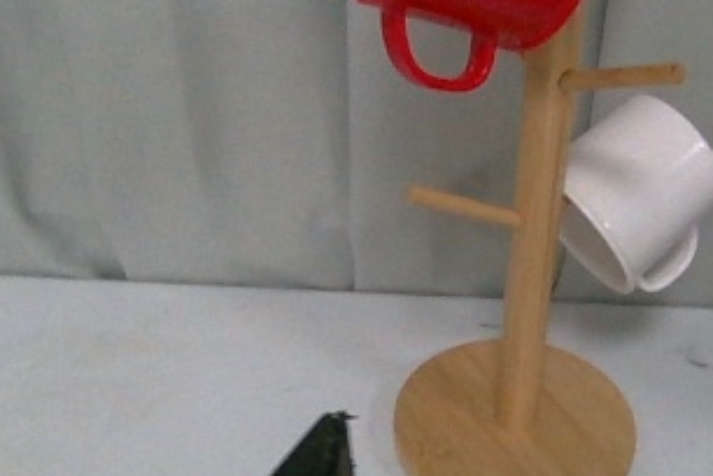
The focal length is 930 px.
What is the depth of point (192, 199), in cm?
52.3
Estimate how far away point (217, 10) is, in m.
0.448
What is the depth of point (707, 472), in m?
0.474
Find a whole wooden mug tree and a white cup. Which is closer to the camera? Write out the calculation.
Whole wooden mug tree: pixel (513, 432), depth ≈ 47.4 cm
White cup: pixel (641, 178), depth ≈ 40.9 cm
Compare the depths: 40.9 < 47.4
Closer to the camera: white cup
